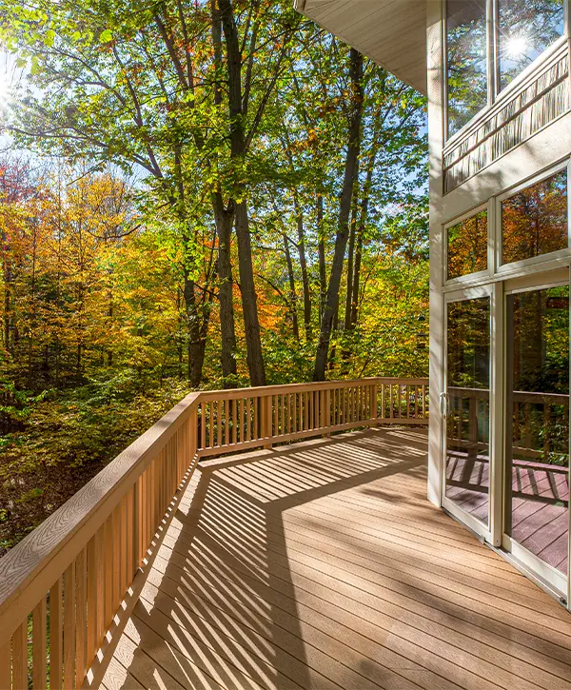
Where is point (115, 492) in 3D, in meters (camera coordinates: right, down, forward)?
(-0.77, 0.67, 1.93)

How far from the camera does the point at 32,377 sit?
37.3ft

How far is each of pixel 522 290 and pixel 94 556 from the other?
9.25 feet

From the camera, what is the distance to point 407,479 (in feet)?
15.2

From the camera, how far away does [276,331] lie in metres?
12.5

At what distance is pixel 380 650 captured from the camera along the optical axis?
6.70ft

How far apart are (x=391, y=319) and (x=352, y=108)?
4.64m

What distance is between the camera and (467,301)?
3352mm

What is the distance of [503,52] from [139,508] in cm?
383

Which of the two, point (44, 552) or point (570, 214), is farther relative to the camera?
point (570, 214)

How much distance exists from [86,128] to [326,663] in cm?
1003

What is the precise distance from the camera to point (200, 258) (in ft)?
28.5

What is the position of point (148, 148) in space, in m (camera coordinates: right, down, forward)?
(-2.68, -3.84, 8.31)

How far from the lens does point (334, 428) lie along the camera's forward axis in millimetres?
6586

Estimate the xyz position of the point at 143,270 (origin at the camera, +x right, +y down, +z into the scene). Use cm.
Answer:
(-376, -196, 1120)

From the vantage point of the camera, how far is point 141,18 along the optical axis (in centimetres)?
605

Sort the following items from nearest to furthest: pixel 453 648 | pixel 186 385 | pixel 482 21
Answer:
pixel 453 648 < pixel 482 21 < pixel 186 385

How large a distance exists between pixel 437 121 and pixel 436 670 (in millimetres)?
4039

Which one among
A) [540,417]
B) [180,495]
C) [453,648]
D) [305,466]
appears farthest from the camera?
[305,466]

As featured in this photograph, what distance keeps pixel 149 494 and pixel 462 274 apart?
2.87m

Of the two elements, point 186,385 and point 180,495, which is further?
point 186,385

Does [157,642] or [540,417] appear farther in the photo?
[540,417]

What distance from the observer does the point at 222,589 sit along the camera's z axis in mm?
2555
